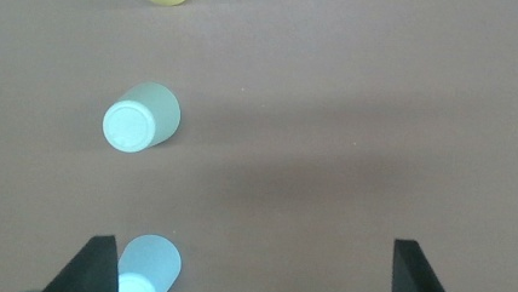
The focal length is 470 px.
[request] How far must the end effector move forward until its tips are level with the pale blue cup @ 144,119?
a. 0.327 metres b. 0.624 metres c. 0.171 metres
[reply] a
[request] Checking alignment with the pale blue cup @ 144,119: does the arm go left or right?
a. right b. left
[reply] b
